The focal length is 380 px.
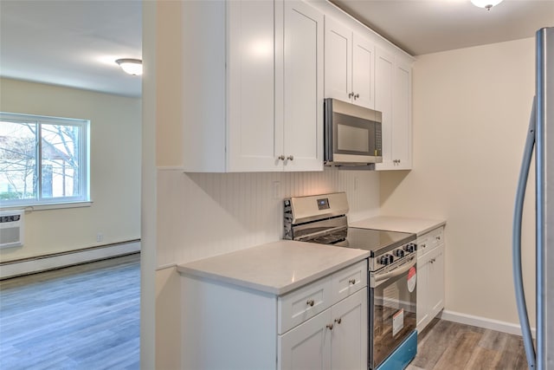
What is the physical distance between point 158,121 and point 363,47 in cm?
168

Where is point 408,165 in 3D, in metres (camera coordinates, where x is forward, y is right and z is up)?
(3.57, 1.22, 0.19)

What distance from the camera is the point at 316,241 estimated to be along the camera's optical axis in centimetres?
258

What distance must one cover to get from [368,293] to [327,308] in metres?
0.43

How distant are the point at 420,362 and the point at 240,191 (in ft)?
5.87

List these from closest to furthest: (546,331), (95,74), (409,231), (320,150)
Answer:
(546,331)
(320,150)
(409,231)
(95,74)

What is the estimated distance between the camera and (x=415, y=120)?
3.65 m

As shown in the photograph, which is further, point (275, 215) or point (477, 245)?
point (477, 245)

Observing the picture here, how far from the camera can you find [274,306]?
1567mm

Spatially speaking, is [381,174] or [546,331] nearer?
[546,331]

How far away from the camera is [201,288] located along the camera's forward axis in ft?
6.01

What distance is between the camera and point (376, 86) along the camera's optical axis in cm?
298

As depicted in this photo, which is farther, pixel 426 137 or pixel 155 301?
pixel 426 137

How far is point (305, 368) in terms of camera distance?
5.58ft

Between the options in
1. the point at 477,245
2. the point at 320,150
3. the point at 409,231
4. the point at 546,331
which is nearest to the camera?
the point at 546,331

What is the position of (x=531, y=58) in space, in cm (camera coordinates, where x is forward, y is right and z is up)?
(311, 207, 103)

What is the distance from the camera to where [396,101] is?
10.9ft

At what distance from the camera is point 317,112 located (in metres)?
2.31

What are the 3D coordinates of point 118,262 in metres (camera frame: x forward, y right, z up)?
(5.56, -2.31, -1.12)

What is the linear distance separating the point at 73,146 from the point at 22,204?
3.39ft

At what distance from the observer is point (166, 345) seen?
187 centimetres

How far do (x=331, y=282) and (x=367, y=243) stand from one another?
0.63m

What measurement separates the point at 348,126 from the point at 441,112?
148cm
